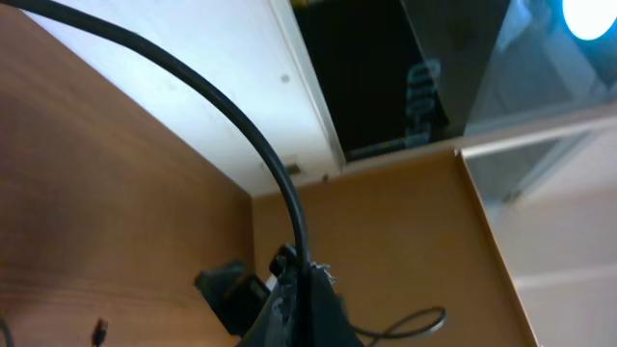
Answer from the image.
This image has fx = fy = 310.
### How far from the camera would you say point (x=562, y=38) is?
roughly 68.4 cm

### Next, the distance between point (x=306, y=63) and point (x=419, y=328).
roughly 74.3 cm

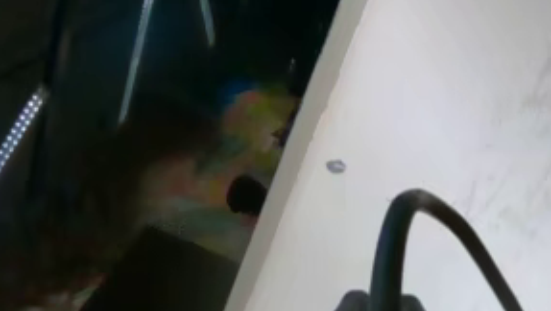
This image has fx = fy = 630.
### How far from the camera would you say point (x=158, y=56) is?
roughly 68.4 cm

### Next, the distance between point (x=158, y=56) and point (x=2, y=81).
roughly 19.0 cm

